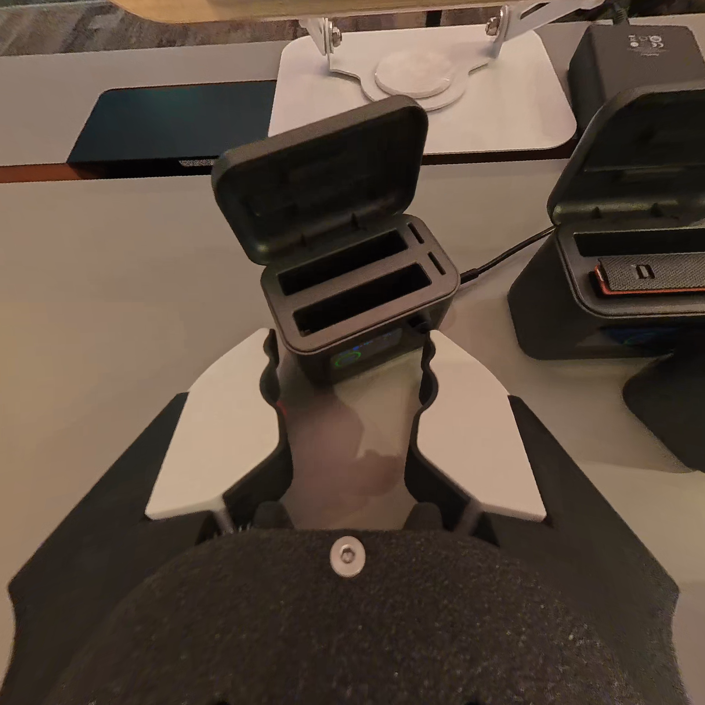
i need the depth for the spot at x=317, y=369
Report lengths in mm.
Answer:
128
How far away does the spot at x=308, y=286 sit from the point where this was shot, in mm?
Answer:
134
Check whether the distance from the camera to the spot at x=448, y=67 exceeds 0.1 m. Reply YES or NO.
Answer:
YES
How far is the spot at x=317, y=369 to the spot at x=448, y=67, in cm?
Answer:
27.3
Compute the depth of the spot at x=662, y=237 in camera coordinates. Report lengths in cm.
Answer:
12.4
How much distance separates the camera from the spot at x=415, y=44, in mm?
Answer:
256
